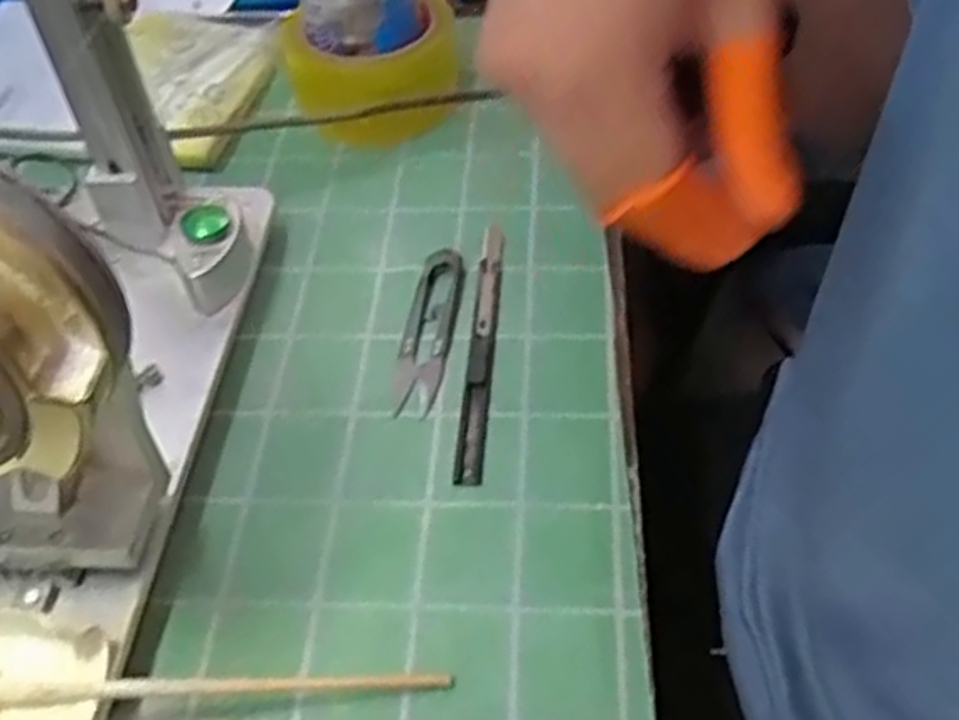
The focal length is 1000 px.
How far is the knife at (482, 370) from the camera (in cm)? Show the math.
Opposite edges: (494, 225), (465, 485)
Physical span across the view ≈ 12.3 cm
Apparent span = sqrt((494 - 465)^2 + (485 - 225)^2) = 262 px
Depth = focal length * physical span / apparent span = 1000 * 12.3 / 262 = 46.9 cm
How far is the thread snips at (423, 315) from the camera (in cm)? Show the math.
Opposite edges: (441, 249), (399, 414)
Physical span across the view ≈ 8.1 cm
Apparent span = sqrt((441 - 399)^2 + (414 - 249)^2) = 170 px
Depth = focal length * physical span / apparent span = 1000 * 8.1 / 170 = 47.6 cm
